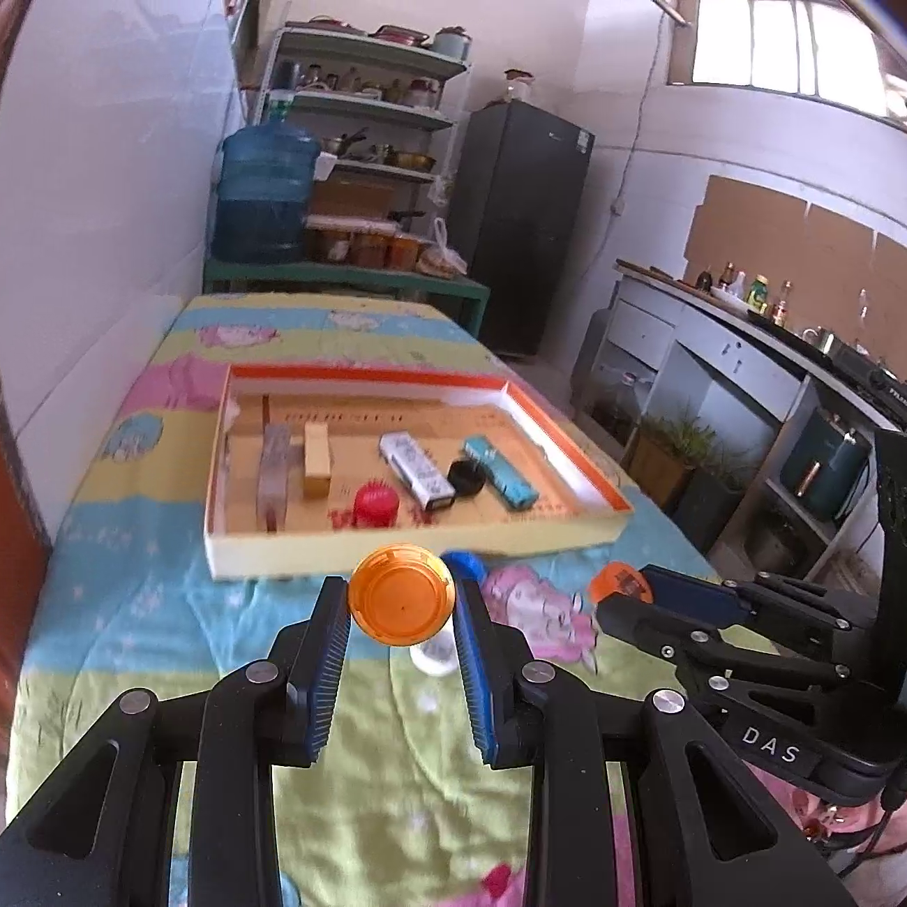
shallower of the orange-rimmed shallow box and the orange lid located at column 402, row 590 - The orange lid
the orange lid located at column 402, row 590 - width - 3.1cm
